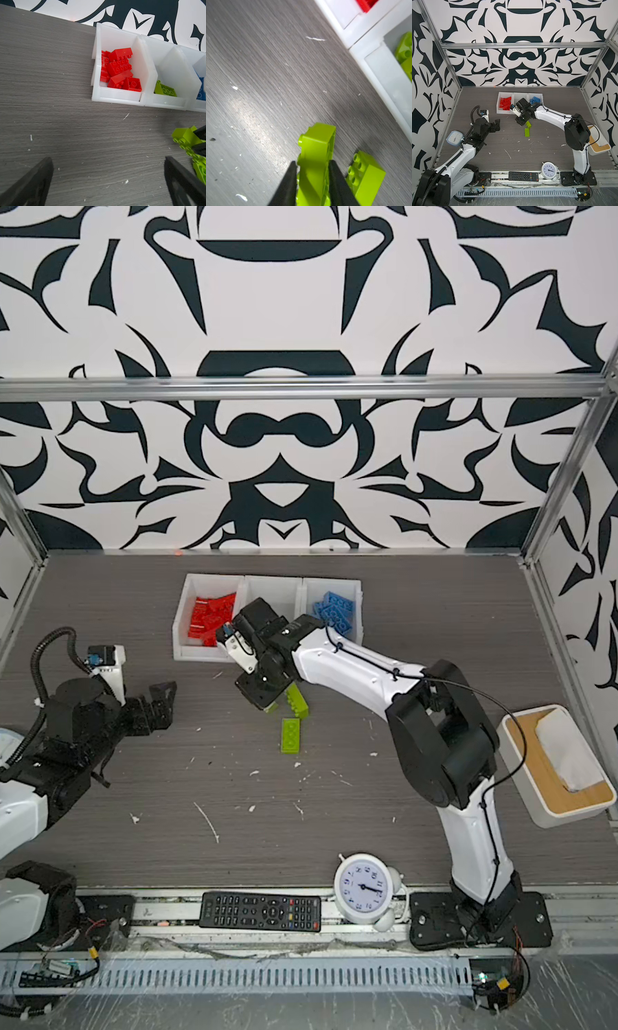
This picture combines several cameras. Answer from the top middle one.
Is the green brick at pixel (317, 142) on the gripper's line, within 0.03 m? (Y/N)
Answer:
Y
